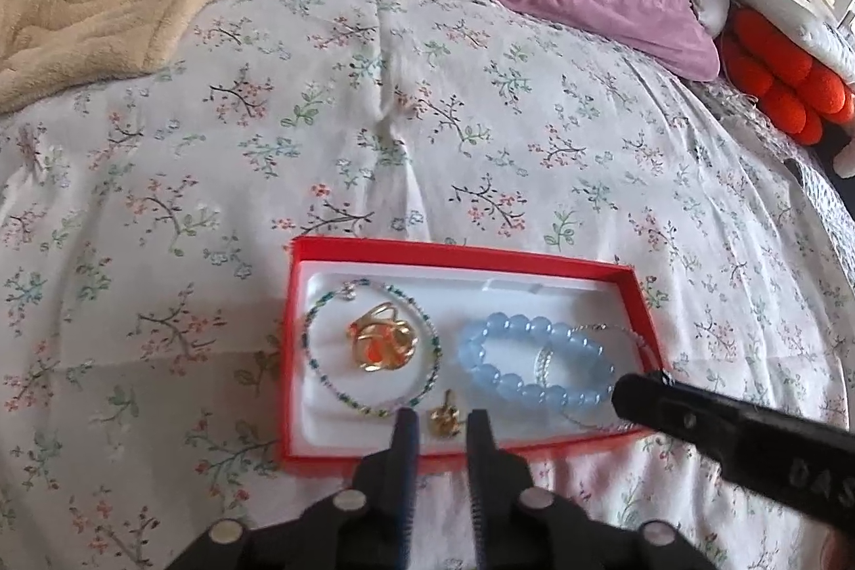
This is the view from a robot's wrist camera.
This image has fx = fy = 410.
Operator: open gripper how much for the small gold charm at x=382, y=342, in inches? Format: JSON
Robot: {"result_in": 1.1}
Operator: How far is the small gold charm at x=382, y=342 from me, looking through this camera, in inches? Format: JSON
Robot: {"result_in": 6.5}
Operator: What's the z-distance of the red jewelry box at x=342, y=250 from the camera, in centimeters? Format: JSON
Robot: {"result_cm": 17.1}
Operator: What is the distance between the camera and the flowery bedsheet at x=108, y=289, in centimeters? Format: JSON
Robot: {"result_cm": 17.7}
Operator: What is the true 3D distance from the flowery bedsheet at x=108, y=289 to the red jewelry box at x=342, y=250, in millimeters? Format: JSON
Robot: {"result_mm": 152}
